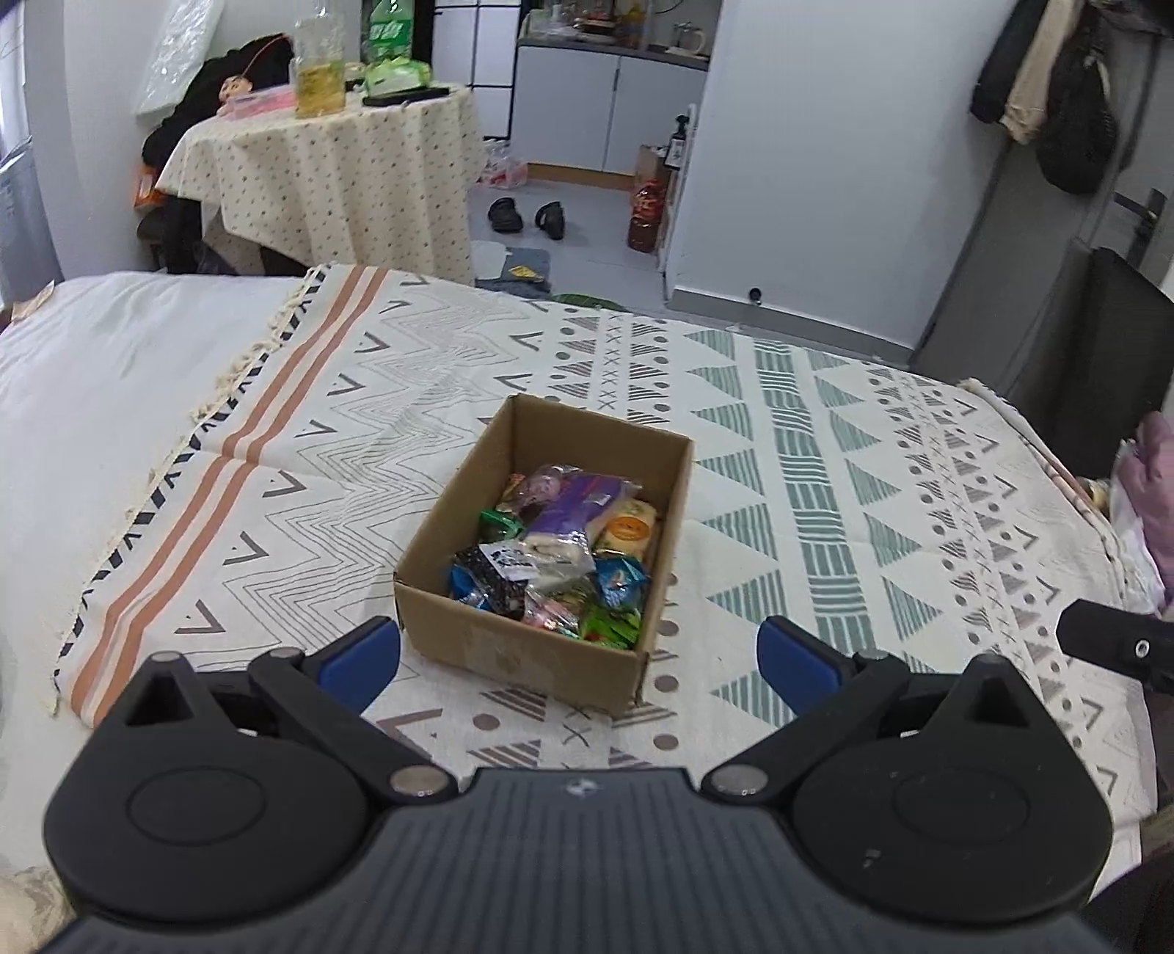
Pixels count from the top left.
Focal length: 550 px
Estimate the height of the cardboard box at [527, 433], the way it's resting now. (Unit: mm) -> ~95 mm
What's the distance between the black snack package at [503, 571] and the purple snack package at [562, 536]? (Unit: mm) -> ~45 mm
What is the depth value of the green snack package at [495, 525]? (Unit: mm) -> ~424 mm
